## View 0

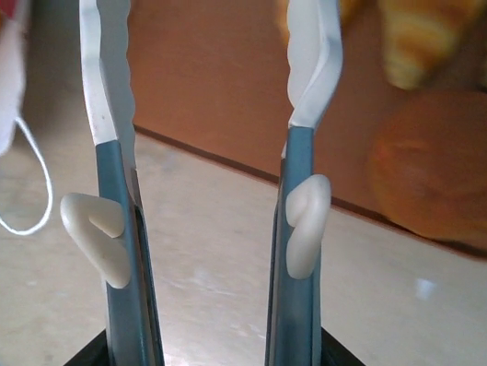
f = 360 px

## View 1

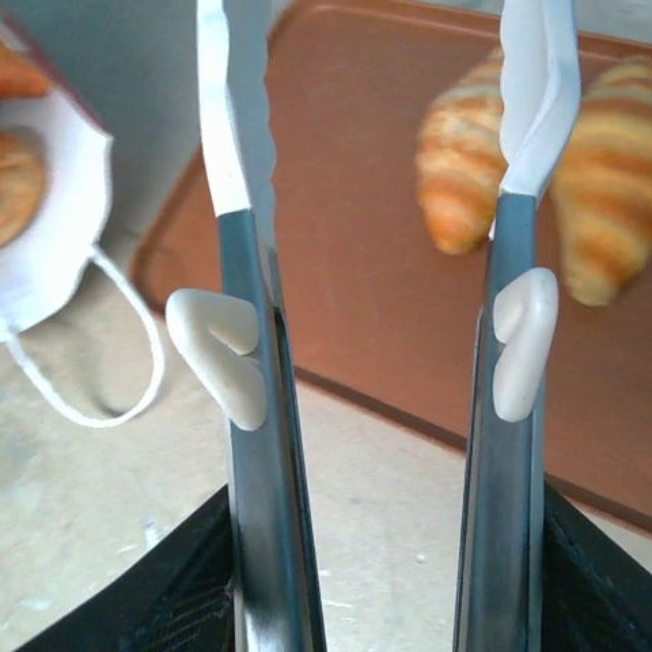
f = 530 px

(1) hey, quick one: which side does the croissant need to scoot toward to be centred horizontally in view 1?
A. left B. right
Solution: A
